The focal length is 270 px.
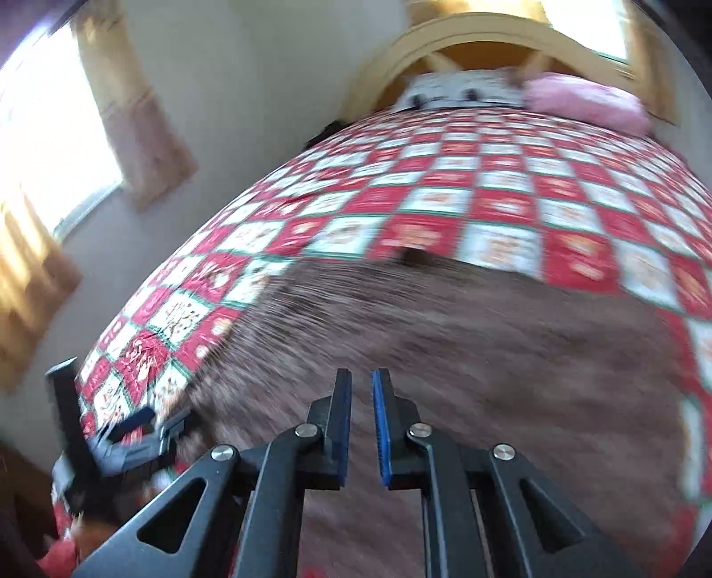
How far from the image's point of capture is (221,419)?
0.203 meters

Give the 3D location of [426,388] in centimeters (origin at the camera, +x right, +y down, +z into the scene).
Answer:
(4.3, 5.2, 16.6)

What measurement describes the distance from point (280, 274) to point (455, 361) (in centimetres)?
22.0

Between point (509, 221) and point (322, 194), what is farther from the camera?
point (322, 194)

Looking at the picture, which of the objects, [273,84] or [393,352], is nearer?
[393,352]

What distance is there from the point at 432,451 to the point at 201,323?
0.351 metres

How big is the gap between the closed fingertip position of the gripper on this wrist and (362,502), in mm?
83

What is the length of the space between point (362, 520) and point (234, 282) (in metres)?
0.340

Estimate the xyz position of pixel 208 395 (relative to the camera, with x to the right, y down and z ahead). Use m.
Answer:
(-0.139, 0.083, 0.219)

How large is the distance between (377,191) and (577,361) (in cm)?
37.6

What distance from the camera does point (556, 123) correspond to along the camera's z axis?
22.29 inches

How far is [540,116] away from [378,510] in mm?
1166

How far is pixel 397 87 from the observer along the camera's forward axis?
1.177 m

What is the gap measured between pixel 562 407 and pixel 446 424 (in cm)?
7.8

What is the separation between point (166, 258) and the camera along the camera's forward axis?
116.4 cm

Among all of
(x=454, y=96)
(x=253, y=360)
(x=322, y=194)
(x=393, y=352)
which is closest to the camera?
(x=393, y=352)

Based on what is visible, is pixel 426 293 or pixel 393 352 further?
pixel 426 293

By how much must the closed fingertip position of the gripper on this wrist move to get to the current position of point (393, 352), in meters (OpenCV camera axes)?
(0.024, -0.004, 0.065)

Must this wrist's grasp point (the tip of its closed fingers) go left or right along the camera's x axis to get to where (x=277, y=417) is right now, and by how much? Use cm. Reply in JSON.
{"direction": "left", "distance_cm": 6.2}

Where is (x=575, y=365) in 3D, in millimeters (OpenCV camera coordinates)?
(149, 41, 141)

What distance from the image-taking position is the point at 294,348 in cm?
22.7

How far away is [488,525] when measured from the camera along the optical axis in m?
0.047

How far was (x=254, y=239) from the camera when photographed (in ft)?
1.451

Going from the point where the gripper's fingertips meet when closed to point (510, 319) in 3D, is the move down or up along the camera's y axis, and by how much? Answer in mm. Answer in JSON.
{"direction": "up", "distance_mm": 27}

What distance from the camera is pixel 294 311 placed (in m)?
0.256

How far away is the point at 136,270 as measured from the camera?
1.030 meters

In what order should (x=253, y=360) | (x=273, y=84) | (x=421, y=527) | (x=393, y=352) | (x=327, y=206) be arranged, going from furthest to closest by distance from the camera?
(x=273, y=84), (x=327, y=206), (x=253, y=360), (x=393, y=352), (x=421, y=527)
